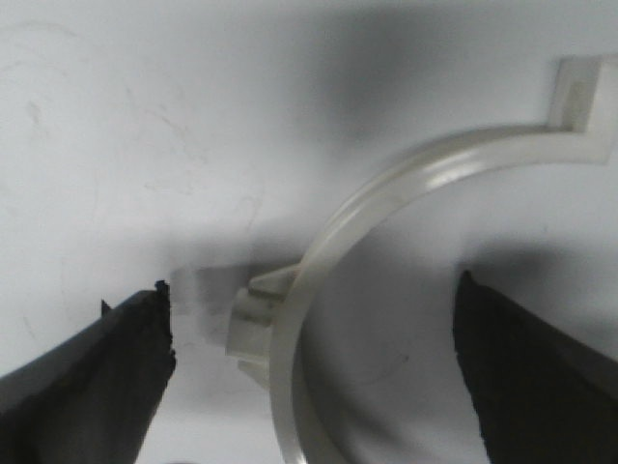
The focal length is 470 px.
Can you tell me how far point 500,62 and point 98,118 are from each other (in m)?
0.10

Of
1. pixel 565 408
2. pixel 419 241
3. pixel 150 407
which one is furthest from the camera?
pixel 419 241

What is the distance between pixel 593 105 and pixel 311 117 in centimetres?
6.3

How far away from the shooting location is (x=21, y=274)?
0.451 ft

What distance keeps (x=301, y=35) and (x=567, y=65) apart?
0.205ft

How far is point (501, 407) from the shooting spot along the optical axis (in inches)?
3.72

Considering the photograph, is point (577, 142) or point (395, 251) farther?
point (395, 251)

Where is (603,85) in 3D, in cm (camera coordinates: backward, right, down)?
(-10.2, 6.3, -2.7)

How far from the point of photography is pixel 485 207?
0.12m

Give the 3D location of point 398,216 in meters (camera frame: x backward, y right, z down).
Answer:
(-0.123, 0.023, 0.001)

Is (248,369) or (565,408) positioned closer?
(565,408)

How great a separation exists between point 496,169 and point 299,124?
0.158 feet

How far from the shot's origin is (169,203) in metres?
0.13

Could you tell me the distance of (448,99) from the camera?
11.5 cm

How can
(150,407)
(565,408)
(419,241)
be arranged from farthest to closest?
(419,241) → (150,407) → (565,408)

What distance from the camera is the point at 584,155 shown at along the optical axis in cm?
10.5

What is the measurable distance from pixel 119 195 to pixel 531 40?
11.1 cm

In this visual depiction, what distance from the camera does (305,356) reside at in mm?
134

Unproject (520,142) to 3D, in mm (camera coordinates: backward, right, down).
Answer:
(-104, 46, -15)

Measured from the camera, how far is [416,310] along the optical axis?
0.13m

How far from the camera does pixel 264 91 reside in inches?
4.71

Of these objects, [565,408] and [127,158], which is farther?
[127,158]
